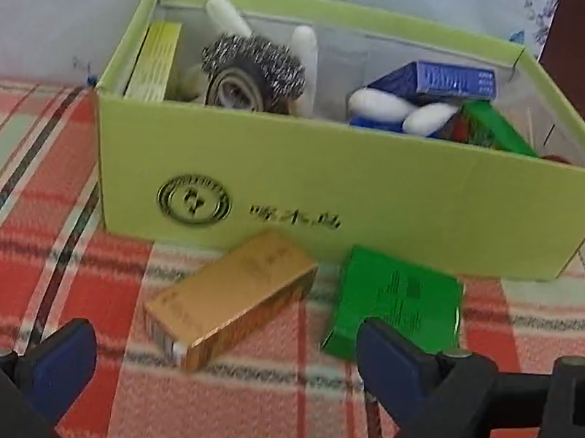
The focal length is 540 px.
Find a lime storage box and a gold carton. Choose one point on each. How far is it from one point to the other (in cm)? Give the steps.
Lime storage box: pixel (186, 173), depth ~ 24.9 cm
Gold carton: pixel (214, 307), depth ~ 22.7 cm
Gap across the image ~ 5.9 cm
Depth gap = 24.9 - 22.7 = 2.2 cm
Total distance = sqrt(gap across the image**2 + depth gap**2) = sqrt(5.9**2 + 2.2**2) = 6.3 cm
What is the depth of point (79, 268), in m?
0.26
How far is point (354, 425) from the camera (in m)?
0.21
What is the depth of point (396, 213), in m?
0.26
